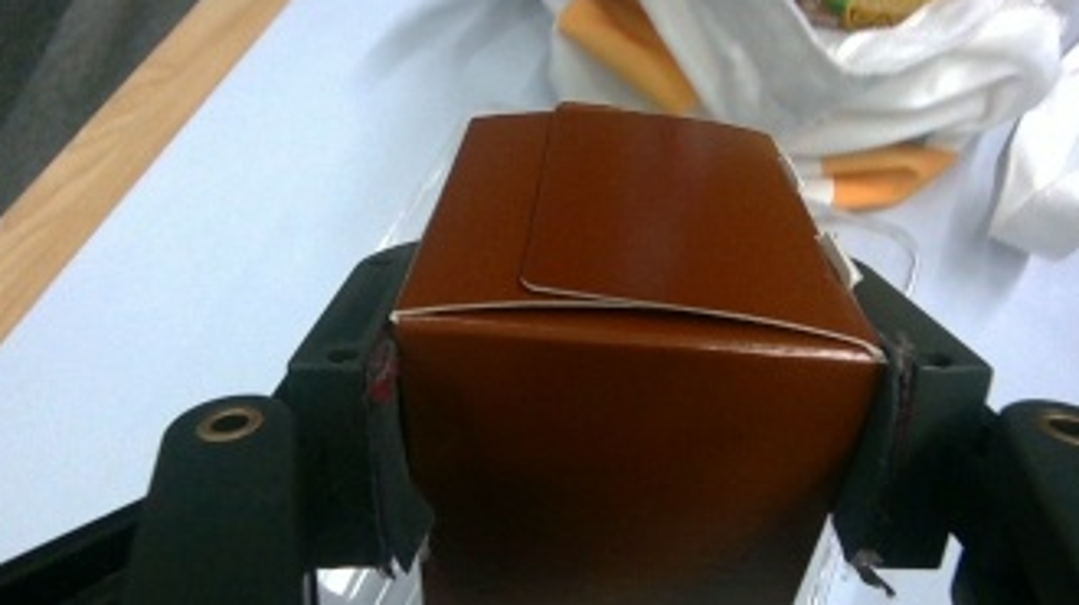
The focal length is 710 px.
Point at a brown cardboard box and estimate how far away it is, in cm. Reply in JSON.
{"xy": [642, 358], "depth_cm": 7.5}
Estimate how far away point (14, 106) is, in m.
1.28
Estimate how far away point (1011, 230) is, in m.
0.26
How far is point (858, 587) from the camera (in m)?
0.24
